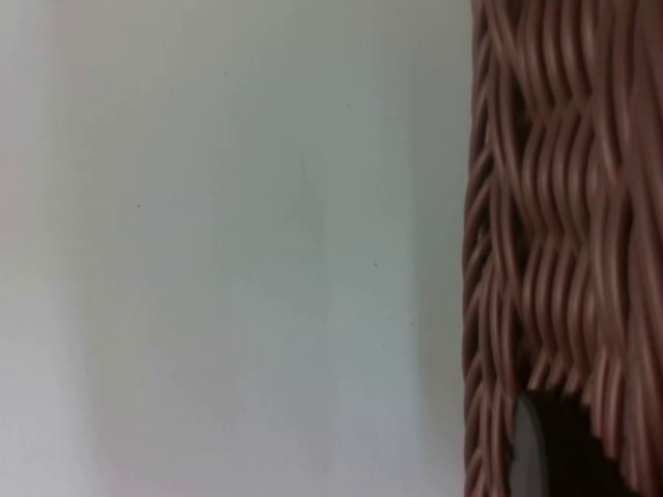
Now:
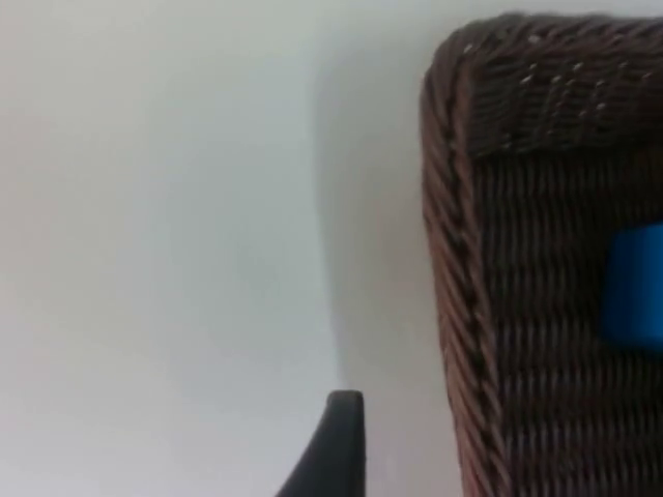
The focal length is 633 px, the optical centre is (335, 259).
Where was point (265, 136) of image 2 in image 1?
out of view
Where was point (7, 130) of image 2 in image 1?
out of view
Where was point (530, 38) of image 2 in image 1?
out of view
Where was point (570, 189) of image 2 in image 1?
out of view
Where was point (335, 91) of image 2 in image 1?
out of view
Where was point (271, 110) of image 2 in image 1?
out of view
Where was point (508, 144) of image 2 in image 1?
out of view
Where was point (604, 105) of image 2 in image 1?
out of view
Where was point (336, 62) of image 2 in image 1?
out of view
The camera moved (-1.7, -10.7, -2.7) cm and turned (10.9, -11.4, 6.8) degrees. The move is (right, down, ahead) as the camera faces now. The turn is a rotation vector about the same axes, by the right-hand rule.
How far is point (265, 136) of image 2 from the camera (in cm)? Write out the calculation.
Same point in image 1: out of view, so can't triangulate
Estimated depth ≈ 28.1 cm
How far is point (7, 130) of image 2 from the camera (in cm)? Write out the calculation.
Same point in image 1: out of view, so can't triangulate
Estimated depth ≈ 25.5 cm
